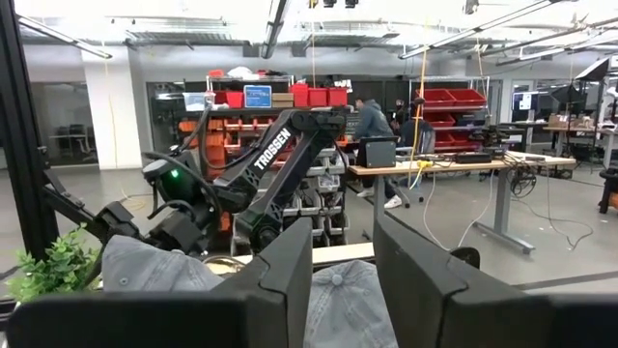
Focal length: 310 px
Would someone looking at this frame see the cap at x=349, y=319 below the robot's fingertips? yes
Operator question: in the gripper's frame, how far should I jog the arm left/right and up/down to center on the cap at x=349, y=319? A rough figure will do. 4 centimeters right, 24 centimeters down
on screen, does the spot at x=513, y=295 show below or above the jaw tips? below
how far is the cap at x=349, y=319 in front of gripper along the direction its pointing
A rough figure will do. 20 centimeters
